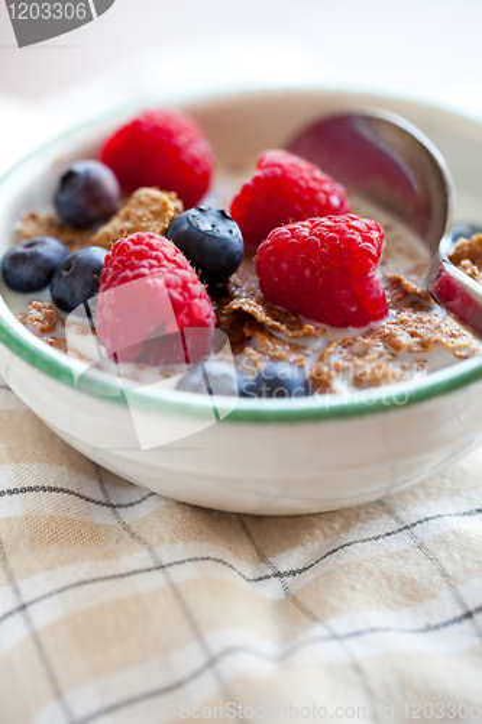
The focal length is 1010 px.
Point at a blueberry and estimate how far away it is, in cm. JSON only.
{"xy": [209, 242], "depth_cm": 18.0}
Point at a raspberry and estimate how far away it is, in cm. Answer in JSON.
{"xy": [324, 270], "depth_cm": 17.8}
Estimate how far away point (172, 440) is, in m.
0.16
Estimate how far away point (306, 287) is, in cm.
18.0
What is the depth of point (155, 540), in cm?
17.6
